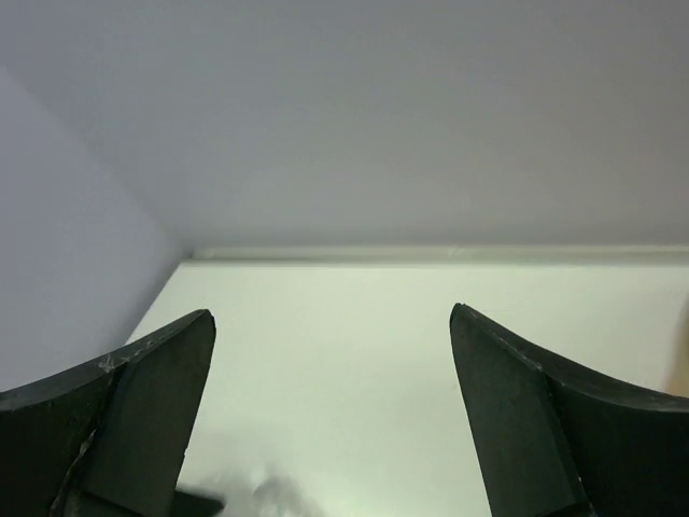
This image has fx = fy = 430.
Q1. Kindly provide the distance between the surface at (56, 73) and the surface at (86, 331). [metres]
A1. The distance is about 0.448 metres.

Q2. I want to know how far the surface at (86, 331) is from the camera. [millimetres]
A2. That's 785 millimetres.

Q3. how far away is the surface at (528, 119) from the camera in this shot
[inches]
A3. Depth: 18.5 inches.

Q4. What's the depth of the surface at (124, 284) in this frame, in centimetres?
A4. Maybe 84.7 centimetres.

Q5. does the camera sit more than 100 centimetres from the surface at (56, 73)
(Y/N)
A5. N

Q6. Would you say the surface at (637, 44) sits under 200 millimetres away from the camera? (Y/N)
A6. N

